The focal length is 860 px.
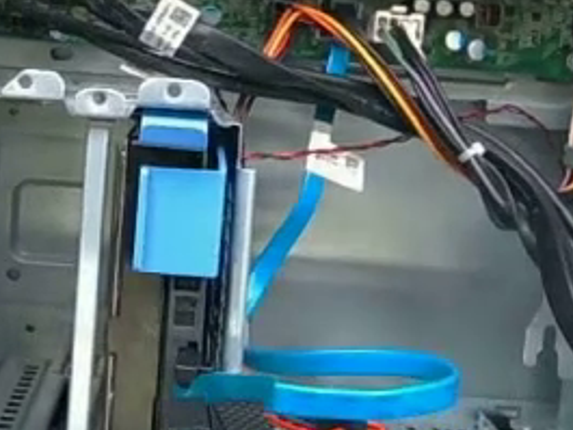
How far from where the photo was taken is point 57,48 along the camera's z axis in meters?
0.34

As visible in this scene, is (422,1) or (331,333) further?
(331,333)

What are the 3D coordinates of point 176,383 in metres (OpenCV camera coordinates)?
(-0.028, 0.042, 0.220)

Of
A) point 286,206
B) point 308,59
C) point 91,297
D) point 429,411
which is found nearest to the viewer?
point 91,297

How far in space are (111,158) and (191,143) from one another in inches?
0.89

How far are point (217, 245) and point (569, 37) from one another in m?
0.21

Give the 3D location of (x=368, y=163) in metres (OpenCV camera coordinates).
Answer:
(0.034, -0.023, 0.374)

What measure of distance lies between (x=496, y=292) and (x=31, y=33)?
0.23 meters

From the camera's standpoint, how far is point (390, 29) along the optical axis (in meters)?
0.32

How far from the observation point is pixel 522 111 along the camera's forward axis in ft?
1.20

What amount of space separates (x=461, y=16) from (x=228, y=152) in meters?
0.16

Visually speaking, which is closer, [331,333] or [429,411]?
[429,411]

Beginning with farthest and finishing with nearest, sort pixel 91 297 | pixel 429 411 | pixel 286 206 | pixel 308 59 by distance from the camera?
pixel 286 206 → pixel 308 59 → pixel 429 411 → pixel 91 297

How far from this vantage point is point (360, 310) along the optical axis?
38.5 centimetres

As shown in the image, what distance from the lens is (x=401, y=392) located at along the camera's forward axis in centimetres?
22.7

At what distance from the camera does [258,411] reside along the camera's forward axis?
0.16 metres

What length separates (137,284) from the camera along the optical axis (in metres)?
0.21

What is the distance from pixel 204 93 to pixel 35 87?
0.04 metres

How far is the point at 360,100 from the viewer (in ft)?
0.98

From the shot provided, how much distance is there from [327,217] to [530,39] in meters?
0.11

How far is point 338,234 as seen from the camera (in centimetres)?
37.8

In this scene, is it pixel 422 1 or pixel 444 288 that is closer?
pixel 422 1

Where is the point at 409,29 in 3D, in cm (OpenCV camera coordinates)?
(4.5, -6.9, 32.1)
